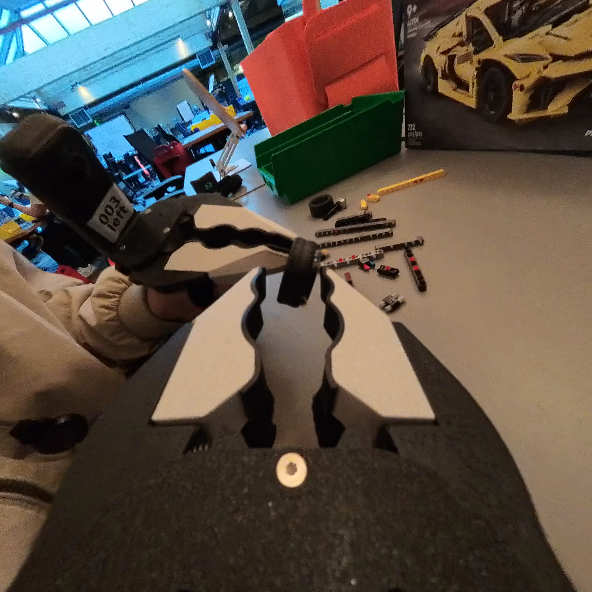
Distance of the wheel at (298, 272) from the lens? 139 mm
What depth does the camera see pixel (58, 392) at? 216 mm
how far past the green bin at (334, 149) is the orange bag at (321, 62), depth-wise 90 mm
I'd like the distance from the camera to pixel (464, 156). 422 mm
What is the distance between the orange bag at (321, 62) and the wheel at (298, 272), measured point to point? 686 mm
